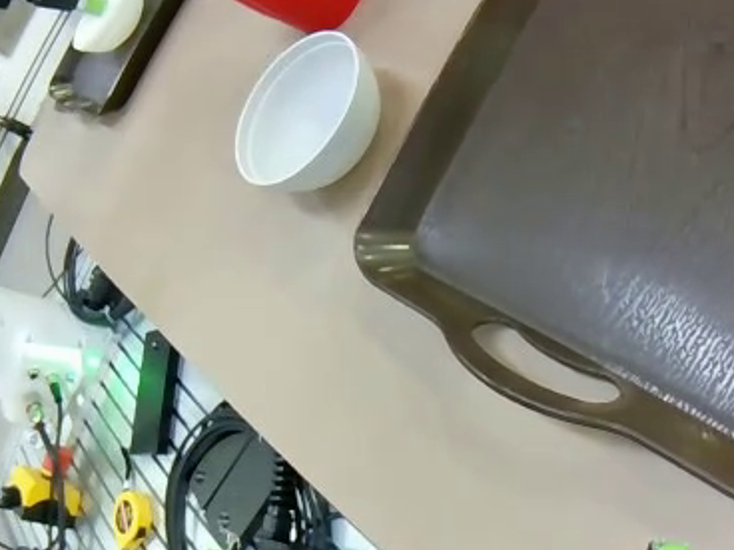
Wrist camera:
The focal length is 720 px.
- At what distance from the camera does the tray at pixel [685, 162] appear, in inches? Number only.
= 12.6
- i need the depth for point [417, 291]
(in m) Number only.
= 0.390
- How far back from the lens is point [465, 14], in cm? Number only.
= 46.4
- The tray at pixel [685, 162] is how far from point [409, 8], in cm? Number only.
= 26.1
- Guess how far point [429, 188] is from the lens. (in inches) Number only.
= 16.6
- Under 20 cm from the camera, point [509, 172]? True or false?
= false
